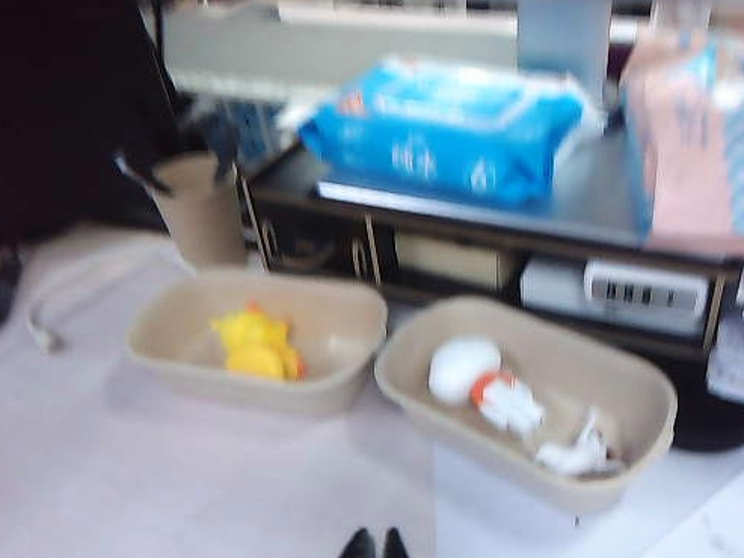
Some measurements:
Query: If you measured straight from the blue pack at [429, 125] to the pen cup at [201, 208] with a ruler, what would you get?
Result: approx. 22.1 cm
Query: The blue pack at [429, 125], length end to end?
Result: approx. 18.4 cm
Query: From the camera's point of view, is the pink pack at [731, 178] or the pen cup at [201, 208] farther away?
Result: the pen cup
